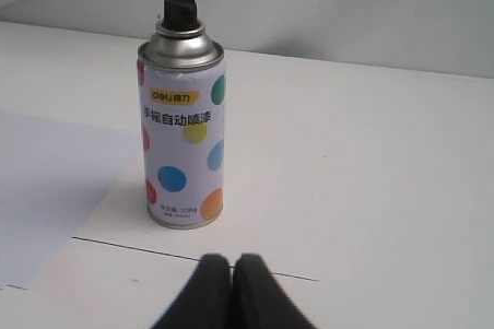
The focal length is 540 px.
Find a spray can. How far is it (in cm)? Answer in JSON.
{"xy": [181, 69], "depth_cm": 34.1}
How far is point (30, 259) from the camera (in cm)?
37.9
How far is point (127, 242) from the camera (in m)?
0.397
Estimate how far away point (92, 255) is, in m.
0.384
